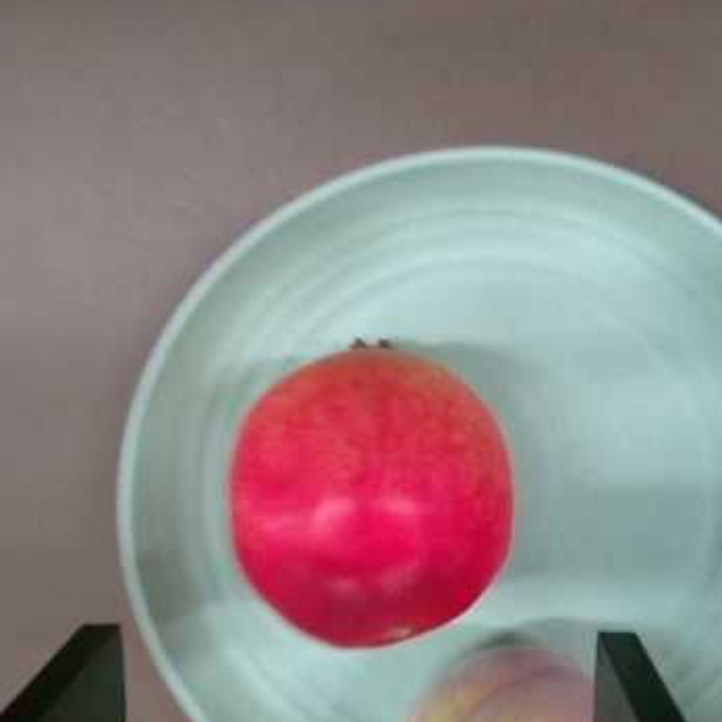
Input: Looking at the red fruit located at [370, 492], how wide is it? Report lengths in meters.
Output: I'd estimate 0.078 meters.
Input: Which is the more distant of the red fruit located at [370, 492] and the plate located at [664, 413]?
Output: That's the plate.
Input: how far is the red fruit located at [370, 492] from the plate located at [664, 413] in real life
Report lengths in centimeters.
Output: About 11.3 centimeters, straight-line.
